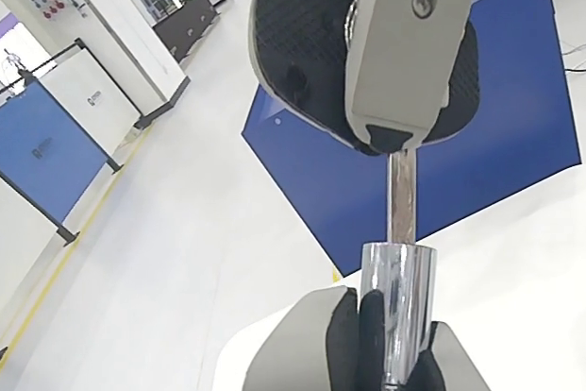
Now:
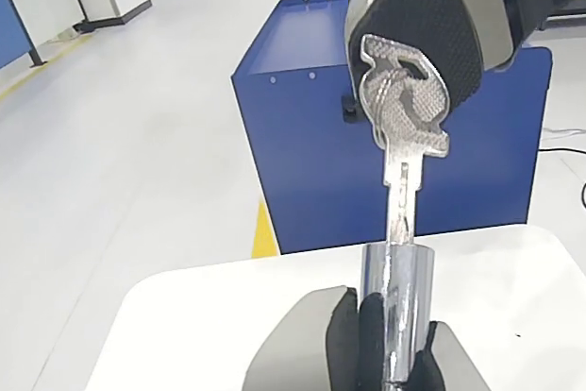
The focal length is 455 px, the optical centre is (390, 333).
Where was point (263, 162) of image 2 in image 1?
[299, 199]
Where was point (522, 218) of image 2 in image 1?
[575, 159]
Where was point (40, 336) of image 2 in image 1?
out of view
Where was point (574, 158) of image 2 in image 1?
out of view
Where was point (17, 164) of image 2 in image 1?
[125, 261]
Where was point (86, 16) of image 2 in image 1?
[141, 112]
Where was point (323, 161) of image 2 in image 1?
[351, 178]
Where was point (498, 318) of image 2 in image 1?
[568, 279]
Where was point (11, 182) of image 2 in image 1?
[125, 278]
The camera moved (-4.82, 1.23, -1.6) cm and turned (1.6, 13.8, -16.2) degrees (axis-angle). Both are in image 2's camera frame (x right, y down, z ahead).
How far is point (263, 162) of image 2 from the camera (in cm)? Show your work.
In image 1: (299, 199)
Lens distortion: small
Without the rotation = (299, 199) rotated by (-1.6, -13.8, 16.2) degrees = (223, 166)
Shift in x = 223 - 263 = -40 px
Pixels from centre = 223 - 390 = -167 px
Depth = (focal length × move right - pixels from centre × move ahead) / shift = (455 × (-4.82) - (-167) × (-1.6)) / (-40) = (-2193.1 - 267.2) / (-40) = -2460.3 / (-40) = 61.5 cm
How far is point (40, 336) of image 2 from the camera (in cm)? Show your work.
In image 1: out of view, so can't triangulate
Depth ≈ 145.6 cm
